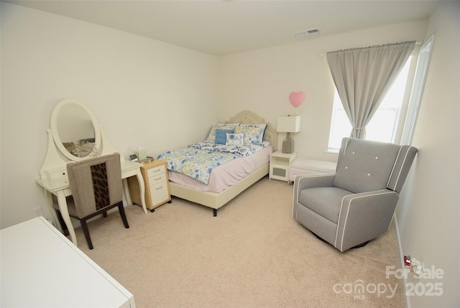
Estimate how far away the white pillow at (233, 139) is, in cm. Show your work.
Endpoints: (226, 139), (243, 139)
Actual size ≈ 32.0 cm
Apparent size = 243 − 226 = 17 px
Focal length ≈ 190 px
Depth = focal length × actual size ÷ apparent size = 190 × 32.0 ÷ 17 = 357.6 cm
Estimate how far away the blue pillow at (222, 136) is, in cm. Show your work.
Endpoints: (215, 132), (232, 132)
Actual size ≈ 34.1 cm
Apparent size = 232 − 215 = 17 px
Depth = focal length × actual size ÷ apparent size = 190 × 34.1 ÷ 17 = 381.1 cm
